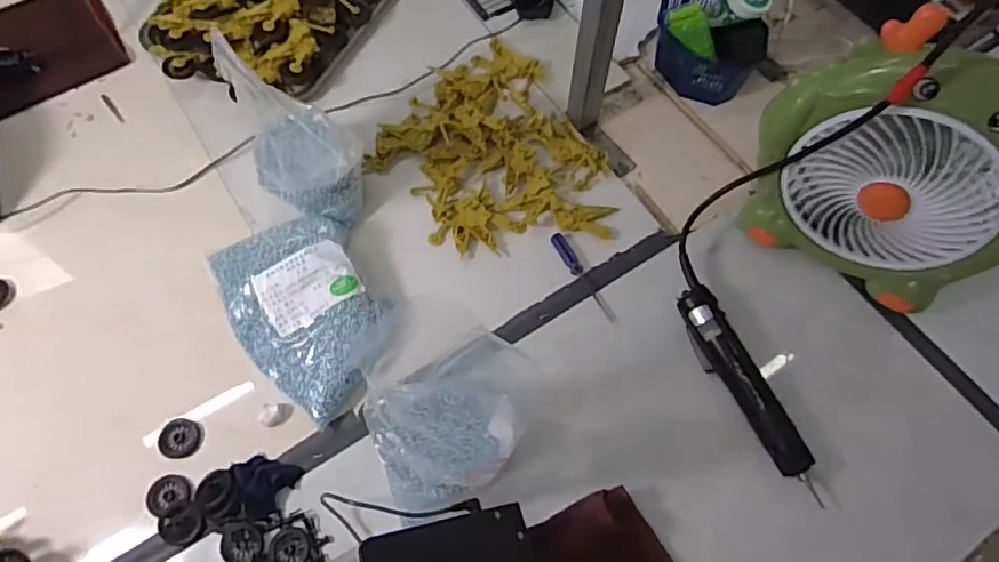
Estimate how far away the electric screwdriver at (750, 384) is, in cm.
63.3
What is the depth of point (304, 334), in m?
0.637
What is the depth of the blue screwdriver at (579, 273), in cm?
69.7
